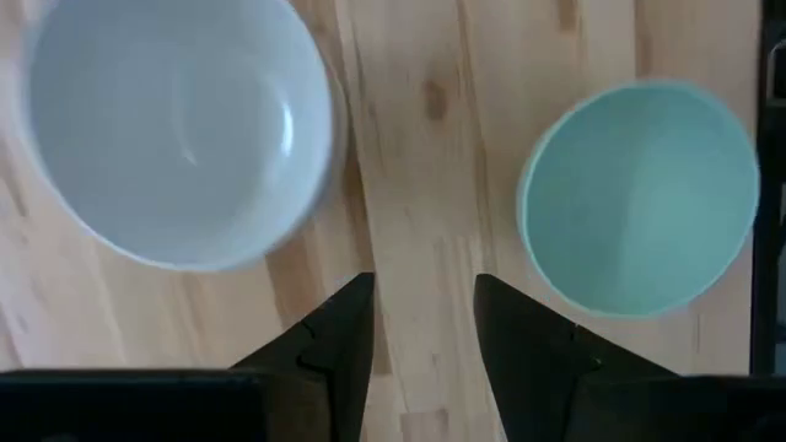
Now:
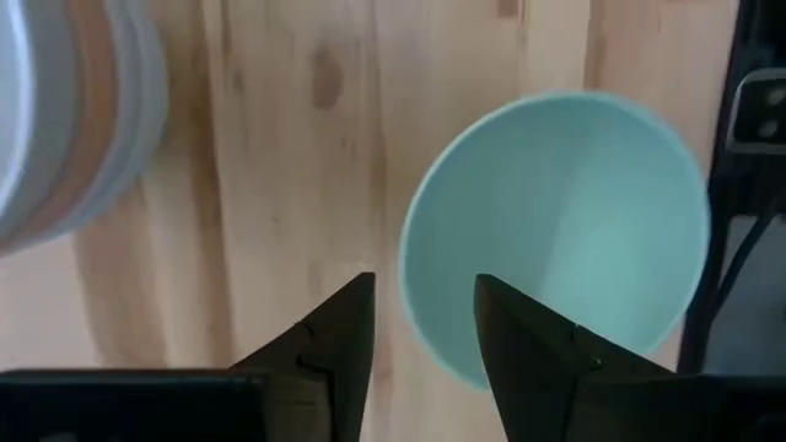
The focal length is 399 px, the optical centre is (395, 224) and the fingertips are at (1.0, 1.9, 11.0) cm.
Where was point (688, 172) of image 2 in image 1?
[740, 140]
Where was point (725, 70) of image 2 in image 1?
[757, 45]
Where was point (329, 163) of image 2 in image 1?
[443, 164]
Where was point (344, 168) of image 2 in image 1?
[454, 167]
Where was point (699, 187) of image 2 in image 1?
[750, 150]
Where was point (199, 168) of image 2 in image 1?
[348, 183]
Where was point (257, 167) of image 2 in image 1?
[390, 174]
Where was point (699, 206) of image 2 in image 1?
[752, 172]
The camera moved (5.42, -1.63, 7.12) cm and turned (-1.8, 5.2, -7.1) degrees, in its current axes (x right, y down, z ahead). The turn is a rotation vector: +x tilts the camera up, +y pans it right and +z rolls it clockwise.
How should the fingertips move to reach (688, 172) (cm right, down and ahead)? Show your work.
In image 1: (740, 140)
Lens distortion: small
Without the rotation = (740, 140) rotated by (1.8, -5.2, 7.1) degrees = (691, 172)
Shift in x = 691 - 688 = 3 px, too small to triangulate
Estimated depth ~ 19.7 cm
Right of the camera = (x - centre x) * depth / focal length = (688 - 395) * 19.7 / 399 = 14.5 cm
Down from the camera = (y - centre y) * depth / focal length = (172 - 224) * 19.7 / 399 = -2.6 cm
From the fingertips = (right, down, depth) - fingertips = (14.5, -2.6, 19.7) - (1.0, 1.9, 11.0) = (13.5, -4.5, 8.7) cm
Between the fingers? no
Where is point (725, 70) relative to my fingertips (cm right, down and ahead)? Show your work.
In image 1: (757, 45)
Lens distortion: small, but there's too little parallax to triangulate reliably
Estimated depth ~ 24.8 cm
Right of the camera ~ 20.8 cm
Down from the camera ~ -9.7 cm
From the fingertips = (right, down, depth) - fingertips = (20.8, -9.7, 24.8) - (1.0, 1.9, 11.0) = (19.8, -11.6, 13.8) cm
Between the fingers? no
